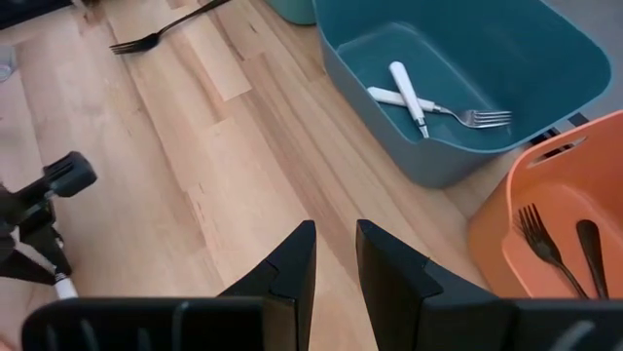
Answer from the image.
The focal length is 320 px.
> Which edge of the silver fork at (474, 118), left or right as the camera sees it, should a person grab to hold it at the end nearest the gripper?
Left.
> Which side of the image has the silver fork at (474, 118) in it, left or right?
Right.
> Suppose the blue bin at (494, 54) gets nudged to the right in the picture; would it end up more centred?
No.
